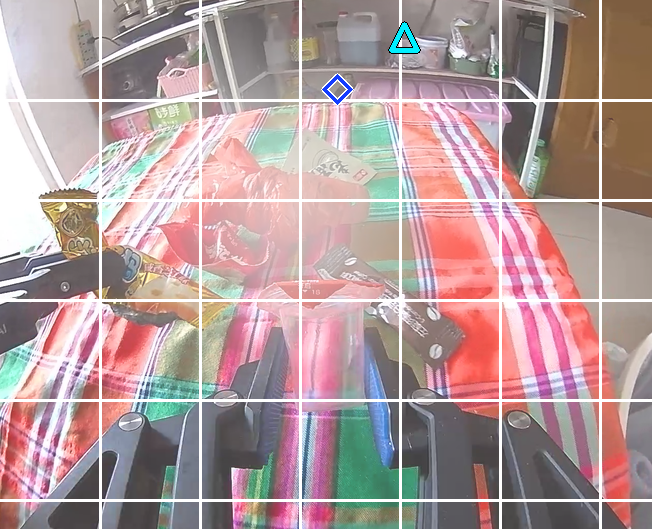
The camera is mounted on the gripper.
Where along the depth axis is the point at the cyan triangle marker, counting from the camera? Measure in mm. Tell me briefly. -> Somewhere near 997 millimetres.
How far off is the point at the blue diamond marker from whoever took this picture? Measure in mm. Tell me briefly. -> 1151 millimetres or so.
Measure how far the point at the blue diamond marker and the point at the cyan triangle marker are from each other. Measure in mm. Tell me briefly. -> ~359 millimetres
